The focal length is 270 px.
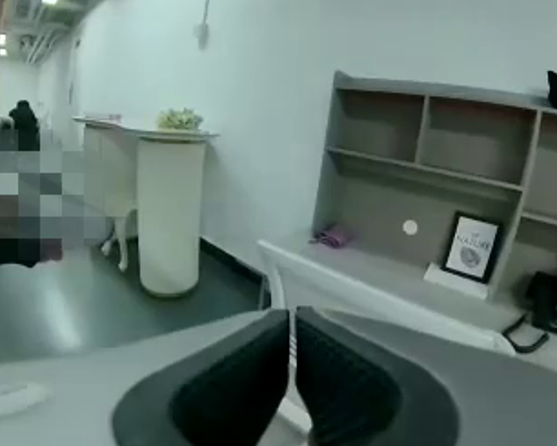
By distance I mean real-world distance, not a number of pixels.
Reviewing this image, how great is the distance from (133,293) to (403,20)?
64.12 inches

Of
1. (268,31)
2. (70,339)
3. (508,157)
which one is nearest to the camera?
(508,157)

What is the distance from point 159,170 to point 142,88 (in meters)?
1.334

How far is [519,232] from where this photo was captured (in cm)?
68.5

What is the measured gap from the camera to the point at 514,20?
1.737 feet

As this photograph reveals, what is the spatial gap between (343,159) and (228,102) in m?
0.722

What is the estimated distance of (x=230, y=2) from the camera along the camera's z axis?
1194 mm

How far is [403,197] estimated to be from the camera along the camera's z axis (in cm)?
89.8

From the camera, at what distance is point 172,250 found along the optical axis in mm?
1225

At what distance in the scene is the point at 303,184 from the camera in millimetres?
1150

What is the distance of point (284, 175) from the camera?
3.928ft

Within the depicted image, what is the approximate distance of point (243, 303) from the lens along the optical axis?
133.5 centimetres

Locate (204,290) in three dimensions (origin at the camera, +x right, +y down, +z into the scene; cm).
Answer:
(-36.9, 34.4, 138.1)

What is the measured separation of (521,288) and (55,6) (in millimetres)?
5849

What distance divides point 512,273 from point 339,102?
815 millimetres

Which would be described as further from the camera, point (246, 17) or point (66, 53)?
point (66, 53)

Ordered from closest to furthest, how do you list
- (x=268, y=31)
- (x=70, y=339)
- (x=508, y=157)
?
(x=508, y=157)
(x=70, y=339)
(x=268, y=31)

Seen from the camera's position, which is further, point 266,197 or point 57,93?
point 57,93

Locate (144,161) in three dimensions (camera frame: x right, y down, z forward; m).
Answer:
(-0.554, -0.241, 1.055)

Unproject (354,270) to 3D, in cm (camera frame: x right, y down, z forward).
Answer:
(23.0, 14.9, 83.6)

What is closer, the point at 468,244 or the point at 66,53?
the point at 468,244

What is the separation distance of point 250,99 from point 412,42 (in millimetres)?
775

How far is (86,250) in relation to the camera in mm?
1530
